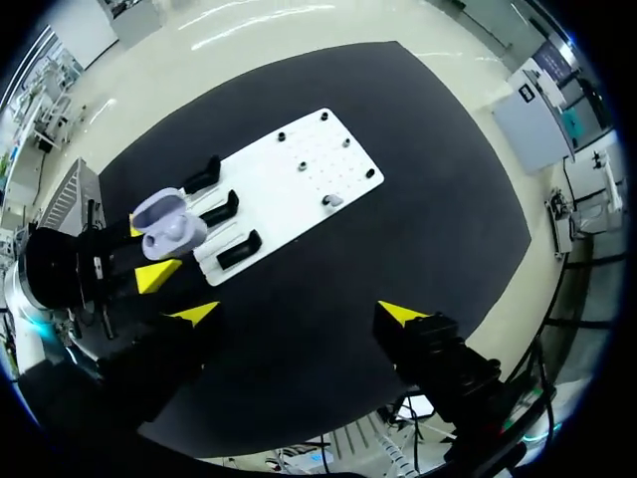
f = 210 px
relative depth pixel column 420, row 311 wrt the case located at column 170, row 224 - 153 mm
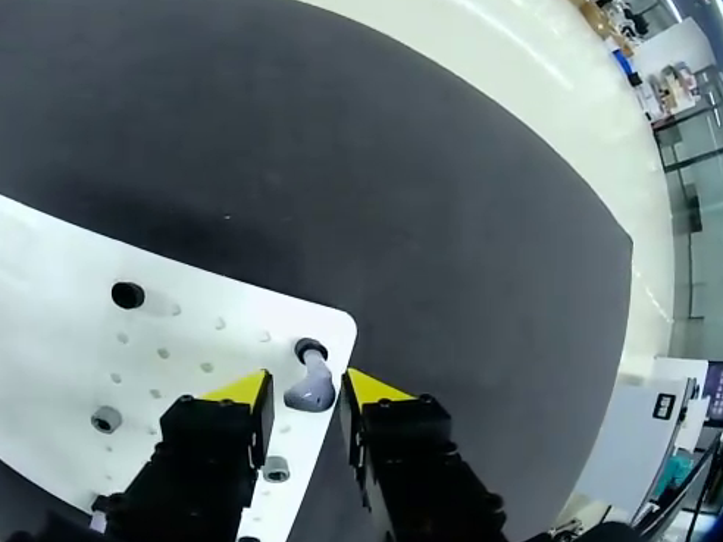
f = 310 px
relative depth pixel column 537, row 329 wrt the small grey earbud located at column 309, row 387 - 105 mm
